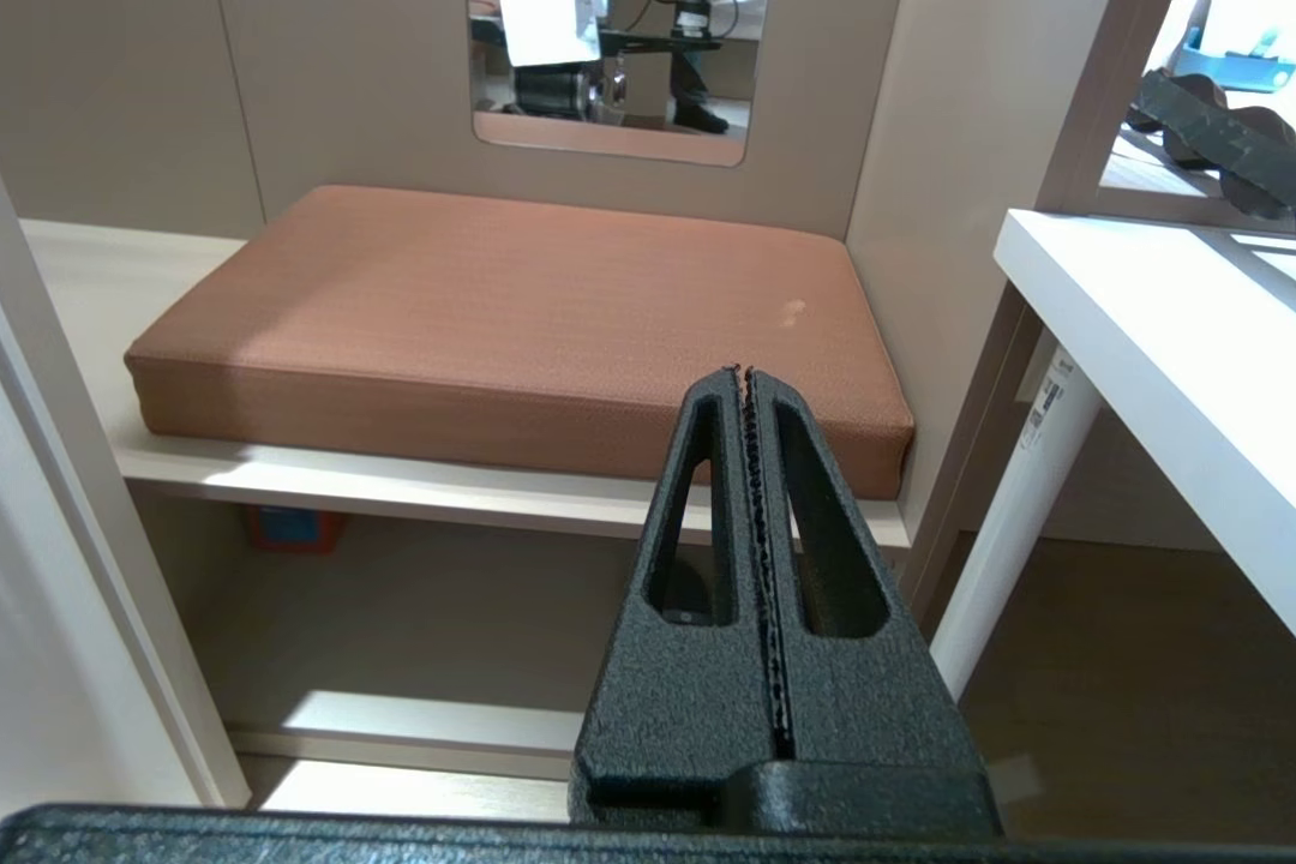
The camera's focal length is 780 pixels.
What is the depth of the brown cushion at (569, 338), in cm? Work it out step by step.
True span: about 66.4 cm
Edge pixels: (175, 303), (892, 368)
Span in the image = sqrt((892 - 175)^2 + (368 - 303)^2) = 720 px
Depth = focal length * true span / span in the image = 780 * 66.4 / 720 = 71.9 cm
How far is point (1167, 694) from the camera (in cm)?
106.7
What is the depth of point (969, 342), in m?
0.56
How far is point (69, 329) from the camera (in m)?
0.82
